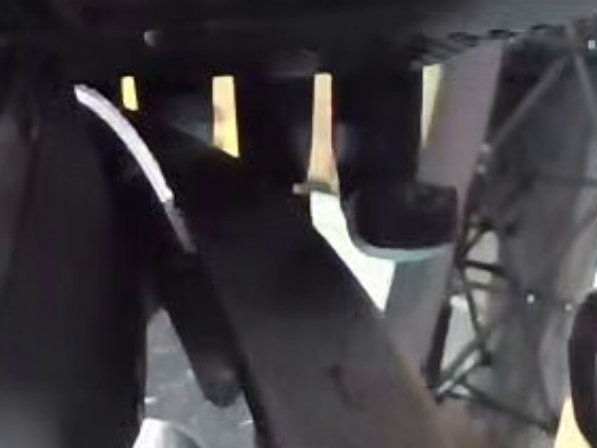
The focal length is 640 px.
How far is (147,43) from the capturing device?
67 mm

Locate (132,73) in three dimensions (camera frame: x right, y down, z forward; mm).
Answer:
(-21, -19, 77)

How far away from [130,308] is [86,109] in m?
0.030

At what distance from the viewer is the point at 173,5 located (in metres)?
0.058

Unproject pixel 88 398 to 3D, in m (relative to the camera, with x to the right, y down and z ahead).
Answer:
(-0.024, 0.020, 0.071)

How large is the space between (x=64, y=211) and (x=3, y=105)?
0.015 meters

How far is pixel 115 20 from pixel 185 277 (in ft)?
0.117

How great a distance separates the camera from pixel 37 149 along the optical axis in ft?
0.205

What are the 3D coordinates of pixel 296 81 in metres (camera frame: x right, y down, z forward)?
(-0.001, -0.026, 0.120)

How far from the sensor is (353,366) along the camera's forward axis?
84mm

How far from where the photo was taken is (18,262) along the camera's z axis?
0.194 ft

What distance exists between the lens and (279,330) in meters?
0.081

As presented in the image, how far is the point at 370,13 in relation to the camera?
0.065 m

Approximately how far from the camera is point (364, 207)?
0.137 meters

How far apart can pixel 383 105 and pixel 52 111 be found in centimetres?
7.4

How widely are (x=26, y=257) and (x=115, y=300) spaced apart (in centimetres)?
1.9

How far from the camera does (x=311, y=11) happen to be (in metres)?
0.063

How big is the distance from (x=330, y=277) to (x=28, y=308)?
42mm
